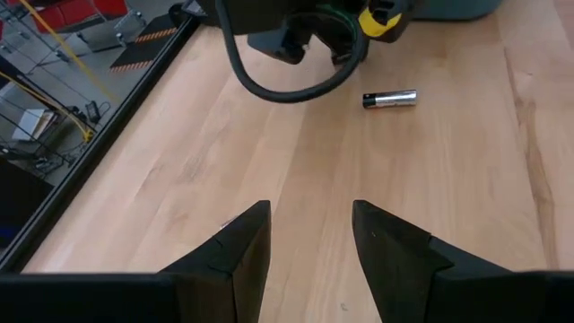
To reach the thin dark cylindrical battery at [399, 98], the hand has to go right.
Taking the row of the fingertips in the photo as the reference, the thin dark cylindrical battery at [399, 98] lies above it.
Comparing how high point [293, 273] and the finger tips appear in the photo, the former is lower.
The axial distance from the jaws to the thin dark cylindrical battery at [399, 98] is 180 mm.
